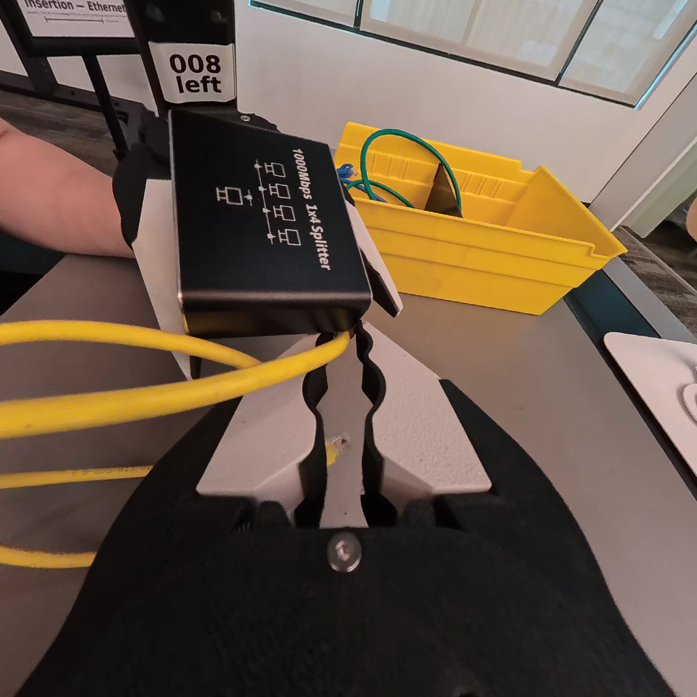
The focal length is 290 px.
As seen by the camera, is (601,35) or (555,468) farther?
(601,35)

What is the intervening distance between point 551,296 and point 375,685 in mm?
386

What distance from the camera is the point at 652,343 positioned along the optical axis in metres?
0.36

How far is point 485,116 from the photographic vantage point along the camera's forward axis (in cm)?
232.8

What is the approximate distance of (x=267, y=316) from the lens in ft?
0.32

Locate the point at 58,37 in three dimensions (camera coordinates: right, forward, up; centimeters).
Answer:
(-51.4, 51.8, 55.0)

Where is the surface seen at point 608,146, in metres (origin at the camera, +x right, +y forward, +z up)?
(2.201, 2.478, 1.712)

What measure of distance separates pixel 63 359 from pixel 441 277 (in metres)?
0.34

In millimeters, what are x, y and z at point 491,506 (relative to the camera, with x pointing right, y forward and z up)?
(30, 61, -33)

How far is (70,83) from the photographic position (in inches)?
79.40

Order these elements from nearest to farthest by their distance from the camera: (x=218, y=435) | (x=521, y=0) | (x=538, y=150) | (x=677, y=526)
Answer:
(x=218, y=435) < (x=677, y=526) < (x=521, y=0) < (x=538, y=150)

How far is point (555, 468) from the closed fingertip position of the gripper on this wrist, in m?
0.22

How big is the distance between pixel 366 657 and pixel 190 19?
0.22m

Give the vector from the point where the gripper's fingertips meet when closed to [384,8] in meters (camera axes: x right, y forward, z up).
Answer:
(0.241, 1.780, 2.239)

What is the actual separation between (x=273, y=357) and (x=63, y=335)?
0.18 m

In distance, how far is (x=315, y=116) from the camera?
7.601ft

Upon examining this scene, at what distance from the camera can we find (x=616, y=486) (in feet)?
0.78

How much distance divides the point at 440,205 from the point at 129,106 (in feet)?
5.05

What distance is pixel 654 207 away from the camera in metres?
2.58

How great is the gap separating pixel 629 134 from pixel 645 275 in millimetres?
1246

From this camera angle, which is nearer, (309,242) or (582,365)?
(309,242)

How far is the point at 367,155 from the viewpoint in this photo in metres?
0.40

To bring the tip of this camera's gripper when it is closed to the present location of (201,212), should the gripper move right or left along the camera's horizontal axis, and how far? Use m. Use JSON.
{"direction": "left", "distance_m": 0.047}

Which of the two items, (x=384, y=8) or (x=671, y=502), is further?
(x=384, y=8)

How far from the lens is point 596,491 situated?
231mm

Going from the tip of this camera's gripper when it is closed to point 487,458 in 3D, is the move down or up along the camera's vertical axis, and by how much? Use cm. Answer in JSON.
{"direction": "down", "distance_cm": 3.8}

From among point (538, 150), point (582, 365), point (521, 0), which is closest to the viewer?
point (582, 365)
